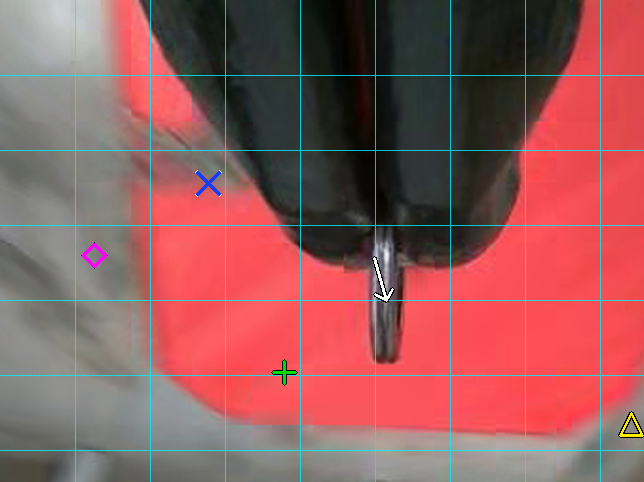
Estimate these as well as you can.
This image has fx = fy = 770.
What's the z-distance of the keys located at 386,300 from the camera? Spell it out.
ten centimetres
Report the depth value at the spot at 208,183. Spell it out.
thirty-four centimetres
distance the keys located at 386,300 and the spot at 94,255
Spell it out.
eighty-six centimetres
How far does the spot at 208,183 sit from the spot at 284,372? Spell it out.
eleven centimetres
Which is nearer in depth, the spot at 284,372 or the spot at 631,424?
the spot at 284,372
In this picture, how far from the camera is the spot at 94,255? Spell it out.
ninety-two centimetres
